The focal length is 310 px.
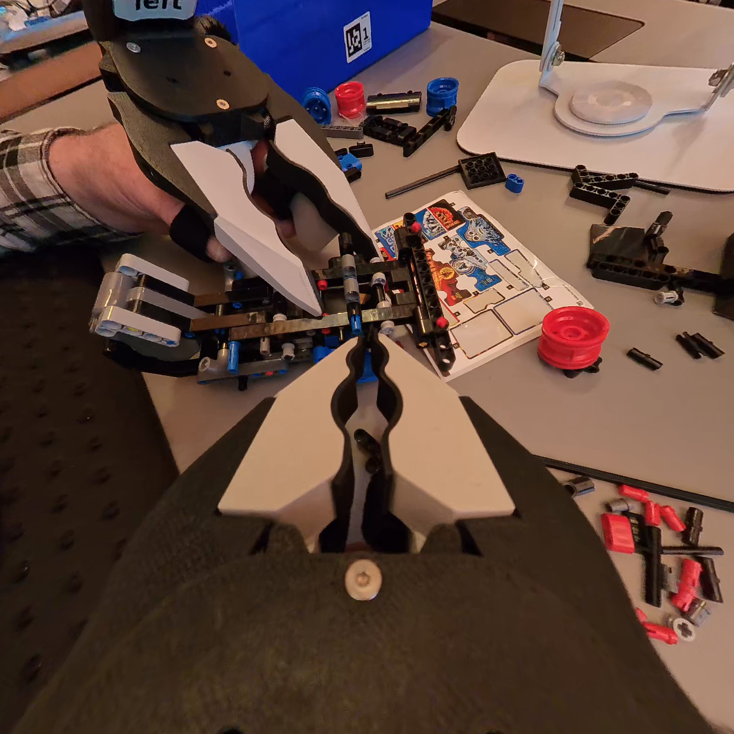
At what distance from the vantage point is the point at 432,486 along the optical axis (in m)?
0.07

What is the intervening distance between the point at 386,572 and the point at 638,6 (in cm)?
62.3

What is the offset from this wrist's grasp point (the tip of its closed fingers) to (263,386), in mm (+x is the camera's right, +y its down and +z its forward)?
(-69, 28, 51)

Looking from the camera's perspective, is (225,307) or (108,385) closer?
(225,307)

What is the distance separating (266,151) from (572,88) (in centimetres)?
30.1

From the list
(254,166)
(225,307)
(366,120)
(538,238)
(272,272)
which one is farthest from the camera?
(366,120)

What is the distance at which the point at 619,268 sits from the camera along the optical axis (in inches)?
7.82

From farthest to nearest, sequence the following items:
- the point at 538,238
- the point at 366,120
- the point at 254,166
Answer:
the point at 366,120, the point at 538,238, the point at 254,166

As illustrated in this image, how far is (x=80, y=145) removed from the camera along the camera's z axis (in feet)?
0.64

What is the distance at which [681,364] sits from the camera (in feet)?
0.57

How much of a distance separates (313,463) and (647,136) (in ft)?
1.21

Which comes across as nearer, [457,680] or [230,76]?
[457,680]

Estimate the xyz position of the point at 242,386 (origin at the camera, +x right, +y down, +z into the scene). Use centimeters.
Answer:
(-7.7, 1.2, 19.1)

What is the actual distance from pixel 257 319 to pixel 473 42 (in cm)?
45.9

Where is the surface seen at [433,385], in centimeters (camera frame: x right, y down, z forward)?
(2.2, 0.6, 10.0)

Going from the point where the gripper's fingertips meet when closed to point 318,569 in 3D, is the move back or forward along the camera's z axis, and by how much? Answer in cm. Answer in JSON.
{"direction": "back", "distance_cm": 10.2}

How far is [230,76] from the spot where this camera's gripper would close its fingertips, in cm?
15.9

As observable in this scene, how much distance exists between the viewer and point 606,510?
0.483 ft

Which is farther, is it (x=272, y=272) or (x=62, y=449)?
(x=62, y=449)

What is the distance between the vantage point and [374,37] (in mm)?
358

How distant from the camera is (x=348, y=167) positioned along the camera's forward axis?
286mm

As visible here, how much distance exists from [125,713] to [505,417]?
0.569 ft

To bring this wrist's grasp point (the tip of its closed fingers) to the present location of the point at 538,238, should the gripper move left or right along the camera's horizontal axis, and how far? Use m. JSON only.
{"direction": "right", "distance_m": 0.126}

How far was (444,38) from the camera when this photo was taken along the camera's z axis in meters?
0.39

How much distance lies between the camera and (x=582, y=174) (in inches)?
9.49

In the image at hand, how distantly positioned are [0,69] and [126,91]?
0.62 meters

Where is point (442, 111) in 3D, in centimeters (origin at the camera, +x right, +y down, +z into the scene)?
(7.4, -25.0, 30.2)
